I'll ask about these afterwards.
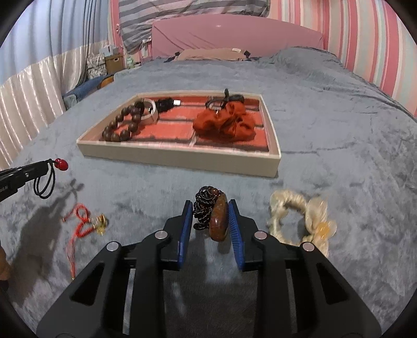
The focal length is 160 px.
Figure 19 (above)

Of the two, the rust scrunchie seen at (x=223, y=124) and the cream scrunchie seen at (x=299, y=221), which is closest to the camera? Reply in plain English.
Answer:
Should be the cream scrunchie.
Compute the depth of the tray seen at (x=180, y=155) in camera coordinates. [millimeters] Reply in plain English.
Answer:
Roughly 191 millimeters.
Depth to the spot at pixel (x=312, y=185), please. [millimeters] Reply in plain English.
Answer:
The depth is 182 millimeters.
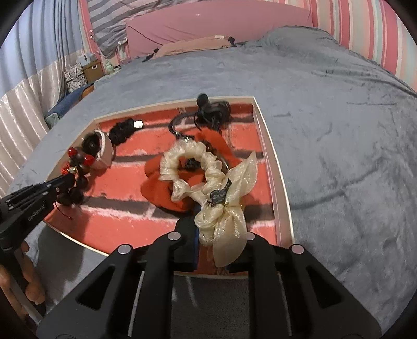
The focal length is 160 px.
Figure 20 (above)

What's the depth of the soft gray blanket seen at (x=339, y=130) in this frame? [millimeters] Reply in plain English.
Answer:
That's 206 millimeters.
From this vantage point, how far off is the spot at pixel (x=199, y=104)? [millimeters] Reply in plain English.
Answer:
Looks like 225 millimeters.
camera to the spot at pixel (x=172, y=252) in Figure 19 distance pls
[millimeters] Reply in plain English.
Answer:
Looks like 66 millimeters.
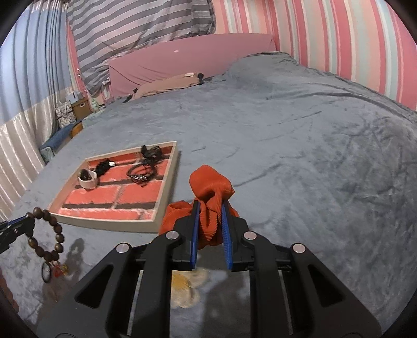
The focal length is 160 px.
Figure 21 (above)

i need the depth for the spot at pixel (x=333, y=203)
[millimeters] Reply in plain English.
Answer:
The depth is 196 millimeters.
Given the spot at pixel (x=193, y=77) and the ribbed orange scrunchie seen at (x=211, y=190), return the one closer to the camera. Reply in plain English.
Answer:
The ribbed orange scrunchie seen at (x=211, y=190) sits closer.
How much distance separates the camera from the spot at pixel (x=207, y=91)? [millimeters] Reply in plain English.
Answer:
1016 millimeters from the camera.
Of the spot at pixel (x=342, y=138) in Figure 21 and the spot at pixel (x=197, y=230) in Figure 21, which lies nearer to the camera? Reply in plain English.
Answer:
It looks like the spot at pixel (x=197, y=230) in Figure 21 is nearer.
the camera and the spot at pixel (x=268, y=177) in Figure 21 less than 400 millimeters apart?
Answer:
Yes
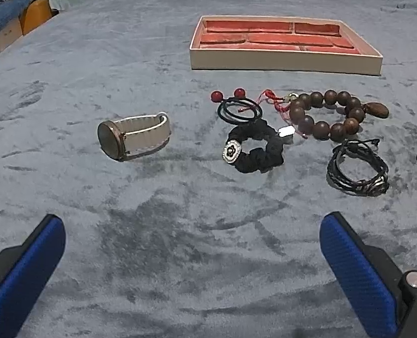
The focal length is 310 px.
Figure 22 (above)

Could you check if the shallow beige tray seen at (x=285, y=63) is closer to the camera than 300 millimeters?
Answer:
No
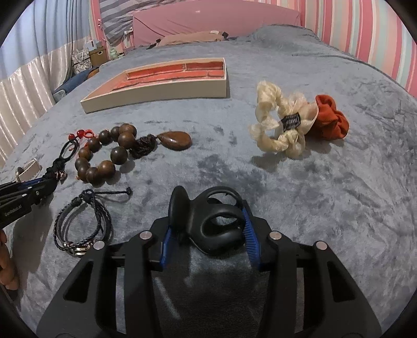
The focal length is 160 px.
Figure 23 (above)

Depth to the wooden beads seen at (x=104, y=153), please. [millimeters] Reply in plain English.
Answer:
Looks like 180 millimeters.
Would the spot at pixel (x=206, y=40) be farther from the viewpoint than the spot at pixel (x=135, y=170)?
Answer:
Yes
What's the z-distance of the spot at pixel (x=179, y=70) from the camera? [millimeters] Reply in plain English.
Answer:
About 425 millimeters from the camera.
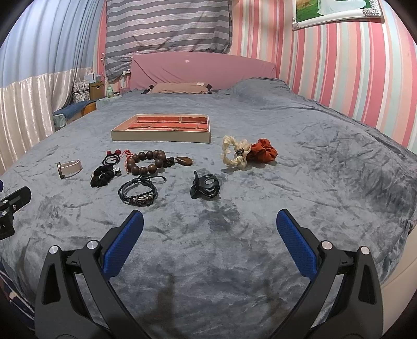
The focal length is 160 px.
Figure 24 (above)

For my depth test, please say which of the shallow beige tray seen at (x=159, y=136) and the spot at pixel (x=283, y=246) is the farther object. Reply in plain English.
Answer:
Farther: the shallow beige tray seen at (x=159, y=136)
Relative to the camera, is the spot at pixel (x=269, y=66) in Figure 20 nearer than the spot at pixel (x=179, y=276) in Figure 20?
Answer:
No
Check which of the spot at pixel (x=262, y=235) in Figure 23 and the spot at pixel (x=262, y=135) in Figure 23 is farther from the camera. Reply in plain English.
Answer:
The spot at pixel (x=262, y=135) in Figure 23, by depth.
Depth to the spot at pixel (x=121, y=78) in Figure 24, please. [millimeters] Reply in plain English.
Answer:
Somewhere near 1835 millimeters.
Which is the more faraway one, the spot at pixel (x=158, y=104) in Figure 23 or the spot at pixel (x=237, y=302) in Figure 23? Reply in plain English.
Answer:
The spot at pixel (x=158, y=104) in Figure 23, it's more distant.
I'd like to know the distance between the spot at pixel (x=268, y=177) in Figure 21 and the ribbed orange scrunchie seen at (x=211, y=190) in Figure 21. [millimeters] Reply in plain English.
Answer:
Somewhere around 207 millimeters.
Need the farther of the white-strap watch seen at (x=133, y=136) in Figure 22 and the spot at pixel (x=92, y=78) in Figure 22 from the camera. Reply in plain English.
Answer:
My answer is the spot at pixel (x=92, y=78) in Figure 22.
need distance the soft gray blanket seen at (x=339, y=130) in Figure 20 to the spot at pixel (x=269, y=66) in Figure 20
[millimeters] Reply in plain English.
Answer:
About 443 millimeters, straight-line.
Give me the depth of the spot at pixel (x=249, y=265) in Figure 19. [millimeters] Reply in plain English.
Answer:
The depth is 61 millimeters.
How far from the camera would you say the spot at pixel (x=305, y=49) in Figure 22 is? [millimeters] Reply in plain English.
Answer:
Its depth is about 551 millimeters.
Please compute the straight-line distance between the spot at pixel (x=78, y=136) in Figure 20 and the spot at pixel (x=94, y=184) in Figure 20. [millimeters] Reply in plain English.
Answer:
Roughly 141 millimeters in a straight line.
